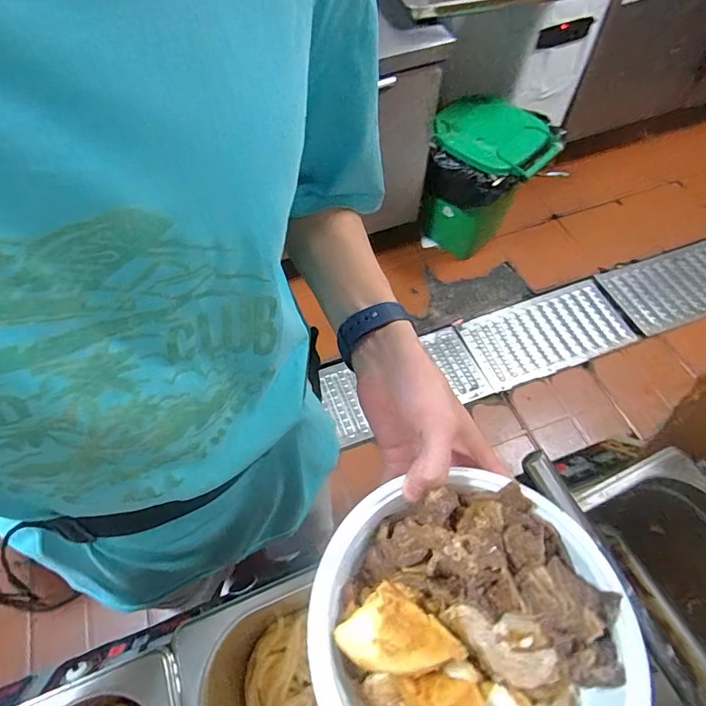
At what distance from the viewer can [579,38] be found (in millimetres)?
1466

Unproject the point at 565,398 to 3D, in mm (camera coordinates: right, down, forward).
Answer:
(715, 152, 1588)

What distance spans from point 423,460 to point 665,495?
11.19 inches

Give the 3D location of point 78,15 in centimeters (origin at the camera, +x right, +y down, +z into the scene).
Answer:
(-9.4, -11.6, 15.1)

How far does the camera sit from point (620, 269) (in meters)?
1.785

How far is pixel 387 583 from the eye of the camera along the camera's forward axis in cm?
28.1

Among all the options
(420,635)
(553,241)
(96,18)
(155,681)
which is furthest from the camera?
(553,241)

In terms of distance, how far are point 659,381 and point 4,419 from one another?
187.1cm

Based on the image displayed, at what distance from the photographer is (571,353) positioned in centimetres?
170.5

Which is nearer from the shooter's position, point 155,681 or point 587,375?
point 155,681

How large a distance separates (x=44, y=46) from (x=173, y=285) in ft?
0.337

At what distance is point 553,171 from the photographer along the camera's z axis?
204.8cm

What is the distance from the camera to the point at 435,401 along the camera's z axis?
29.1cm

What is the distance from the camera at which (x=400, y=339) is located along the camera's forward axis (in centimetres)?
33.3

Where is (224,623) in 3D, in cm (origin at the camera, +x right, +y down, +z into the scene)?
(-9.6, 20.1, 34.5)

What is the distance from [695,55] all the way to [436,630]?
2.385 meters

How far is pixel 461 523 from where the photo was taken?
0.289m

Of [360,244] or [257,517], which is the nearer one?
[360,244]

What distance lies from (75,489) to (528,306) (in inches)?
69.21

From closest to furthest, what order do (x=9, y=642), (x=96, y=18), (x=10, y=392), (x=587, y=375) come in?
(x=96, y=18) < (x=10, y=392) < (x=9, y=642) < (x=587, y=375)

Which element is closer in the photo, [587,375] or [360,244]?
[360,244]

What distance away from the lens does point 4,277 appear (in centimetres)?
17.6

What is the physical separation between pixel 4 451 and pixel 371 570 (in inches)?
8.54
